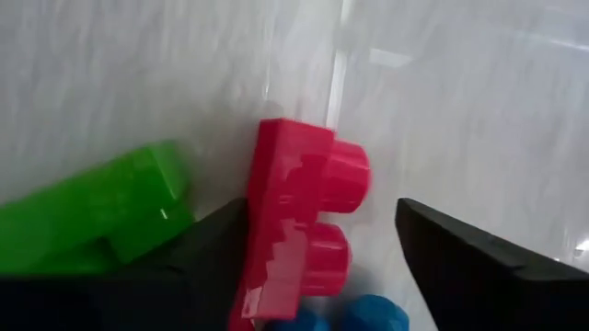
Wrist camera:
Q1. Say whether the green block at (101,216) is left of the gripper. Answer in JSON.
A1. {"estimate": true}

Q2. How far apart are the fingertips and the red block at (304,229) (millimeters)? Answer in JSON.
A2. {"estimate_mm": 17}

